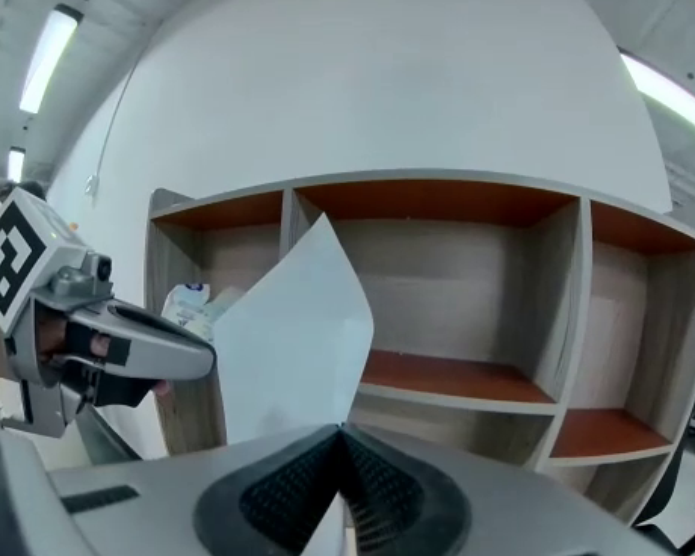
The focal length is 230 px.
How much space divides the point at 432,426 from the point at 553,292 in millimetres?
264

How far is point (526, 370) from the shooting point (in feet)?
0.77

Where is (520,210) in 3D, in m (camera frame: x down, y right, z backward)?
(-0.087, 0.207, -0.238)

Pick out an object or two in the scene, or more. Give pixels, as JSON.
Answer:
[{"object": "sheet", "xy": [295, 328]}]

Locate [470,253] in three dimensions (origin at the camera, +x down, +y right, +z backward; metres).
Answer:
(-0.040, 0.179, -0.313)

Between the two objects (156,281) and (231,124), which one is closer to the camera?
(156,281)

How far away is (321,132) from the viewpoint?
39.7 cm

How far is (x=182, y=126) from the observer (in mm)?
543

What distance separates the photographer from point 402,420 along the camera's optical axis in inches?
12.61

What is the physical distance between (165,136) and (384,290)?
0.83 meters

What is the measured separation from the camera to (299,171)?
406 millimetres

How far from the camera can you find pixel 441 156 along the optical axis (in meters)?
0.33

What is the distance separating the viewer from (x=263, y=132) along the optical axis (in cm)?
44.0

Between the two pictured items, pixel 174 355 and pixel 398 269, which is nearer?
pixel 174 355

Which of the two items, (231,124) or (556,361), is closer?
(556,361)

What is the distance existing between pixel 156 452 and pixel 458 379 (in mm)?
976

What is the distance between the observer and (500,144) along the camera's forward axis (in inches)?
11.96

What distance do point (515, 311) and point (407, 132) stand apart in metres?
0.33
